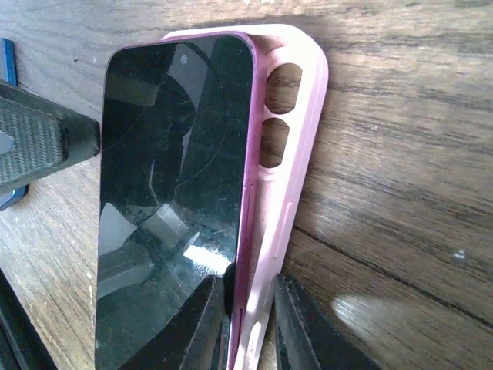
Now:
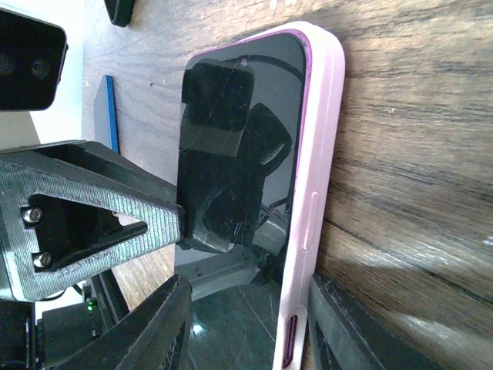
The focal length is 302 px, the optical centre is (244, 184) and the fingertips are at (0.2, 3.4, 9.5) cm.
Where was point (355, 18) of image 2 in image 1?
[341, 31]
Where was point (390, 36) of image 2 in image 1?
[376, 55]
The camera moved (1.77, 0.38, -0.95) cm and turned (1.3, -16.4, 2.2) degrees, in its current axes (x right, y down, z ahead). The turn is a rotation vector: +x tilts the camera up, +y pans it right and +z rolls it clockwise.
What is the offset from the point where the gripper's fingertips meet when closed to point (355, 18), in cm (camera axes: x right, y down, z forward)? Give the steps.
Same point in image 1: (341, 31)
Lens distortion: small
Without the rotation = (341, 31) rotated by (-1.3, 16.4, -2.2) degrees = (440, 12)
Shift in x = 440 − 355 = 85 px
Pixels from centre = 440 − 244 = 196 px
Depth = (focal length × move right − pixels from centre × move ahead) / shift = (302 × 1.77 − 196 × (-0.95)) / 85 = (534.54 − (-186.2)) / 85 = 720.74 / 85 = 8.5 cm
Right of the camera = (x − centre x) × depth / focal length = (355 − 244) × 8.5 / 302 = 3.1 cm
Down from the camera = (y − centre y) × depth / focal length = (18 − 184) × 8.5 / 302 = -4.7 cm
From the fingertips = (right, down, depth) − fingertips = (3.1, -4.7, 8.5) − (0.2, 3.4, 9.5) = (2.9, -8.1, -1.0) cm
Is that point where the fingertips would close? no
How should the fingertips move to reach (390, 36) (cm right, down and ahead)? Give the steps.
Same point in image 1: (376, 55)
Lens distortion: small
Without the rotation = (376, 55) rotated by (-1.3, 16.4, -2.2) degrees = (489, 32)
Shift in x = 489 − 390 = 99 px
Pixels from centre = 489 − 244 = 245 px
Depth = (focal length × move right − pixels from centre × move ahead) / shift = (302 × 1.77 − 245 × (-0.95)) / 99 = (534.54 − (-232.75)) / 99 = 767.29 / 99 = 7.8 cm
Right of the camera = (x − centre x) × depth / focal length = (390 − 244) × 7.8 / 302 = 3.8 cm
Down from the camera = (y − centre y) × depth / focal length = (36 − 184) × 7.8 / 302 = -3.8 cm
From the fingertips = (right, down, depth) − fingertips = (3.8, -3.8, 7.8) − (0.2, 3.4, 9.5) = (3.6, -7.2, -1.7) cm
Is that point where the fingertips would close? no
